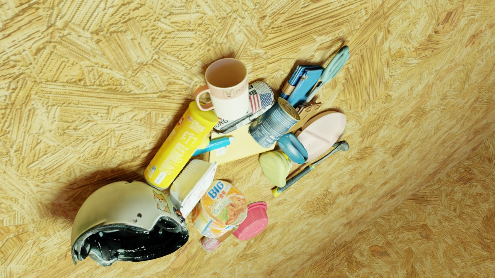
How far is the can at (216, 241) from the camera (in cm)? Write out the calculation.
Opposite edges: (200, 239), (238, 227)
Actual span across the view ≈ 14.1 cm
Apparent span = sqrt((238 - 200)^2 + (239 - 227)^2) = 40 px
Focal length ≈ 350 px
Depth = focal length * actual span / apparent span = 350 * 14.1 / 40 = 123.4 cm
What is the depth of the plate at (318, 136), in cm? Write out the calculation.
Opposite edges: (304, 147), (342, 113)
Actual span across the view ≈ 16.8 cm
Apparent span = sqrt((342 - 304)^2 + (147 - 113)^2) = 51 px
Depth = focal length * actual span / apparent span = 350 * 16.8 / 51 = 115.3 cm
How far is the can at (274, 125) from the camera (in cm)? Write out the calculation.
Opposite edges: (255, 141), (292, 106)
Actual span across the view ≈ 12.5 cm
Apparent span = sqrt((292 - 255)^2 + (141 - 106)^2) = 51 px
Depth = focal length * actual span / apparent span = 350 * 12.5 / 51 = 85.8 cm
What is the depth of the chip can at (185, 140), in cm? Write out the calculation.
Opposite edges: (210, 110), (156, 188)
Actual span across the view ≈ 21.0 cm
Apparent span = sqrt((210 - 156)^2 + (188 - 110)^2) = 95 px
Depth = focal length * actual span / apparent span = 350 * 21.0 / 95 = 77.4 cm
